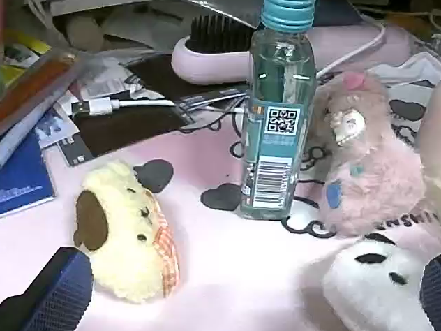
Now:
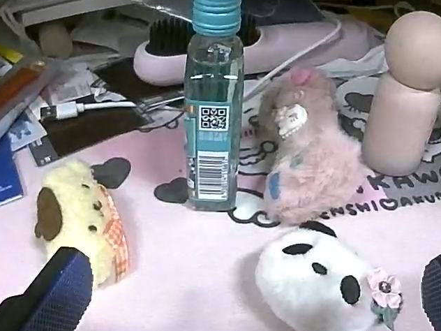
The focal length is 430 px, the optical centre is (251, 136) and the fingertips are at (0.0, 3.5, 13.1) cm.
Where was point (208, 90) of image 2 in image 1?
[269, 90]
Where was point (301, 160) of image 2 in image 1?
[363, 168]
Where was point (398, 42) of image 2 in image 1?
out of view
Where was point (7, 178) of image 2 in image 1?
[35, 178]
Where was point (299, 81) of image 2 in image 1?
[353, 85]
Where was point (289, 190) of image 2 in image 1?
[352, 200]
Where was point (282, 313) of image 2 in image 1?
[356, 325]
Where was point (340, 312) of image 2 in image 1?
[420, 323]
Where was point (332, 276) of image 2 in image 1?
[411, 287]
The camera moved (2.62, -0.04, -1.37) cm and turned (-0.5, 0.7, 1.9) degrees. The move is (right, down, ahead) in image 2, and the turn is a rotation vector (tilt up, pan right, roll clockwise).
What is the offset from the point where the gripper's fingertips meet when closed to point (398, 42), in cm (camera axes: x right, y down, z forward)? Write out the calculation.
In image 1: out of view, so can't triangulate
Depth by eye ≈ 21.4 cm
Right of the camera ≈ 7.7 cm
Down from the camera ≈ -5.0 cm
Offset = (right, down, depth) − fingertips = (7.7, -5.0, 21.4) − (0.0, 3.5, 13.1) = (7.7, -8.5, 8.3) cm
Between the fingers? no
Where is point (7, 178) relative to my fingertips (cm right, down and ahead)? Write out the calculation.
In image 1: (35, 178)
Lens distortion: too large to triangulate
Depth by eye ≈ 22.6 cm
Right of the camera ≈ -14.6 cm
Down from the camera ≈ 2.5 cm
Offset = (right, down, depth) − fingertips = (-14.6, 2.5, 22.6) − (0.0, 3.5, 13.1) = (-14.6, -1.0, 9.5) cm
Between the fingers? no
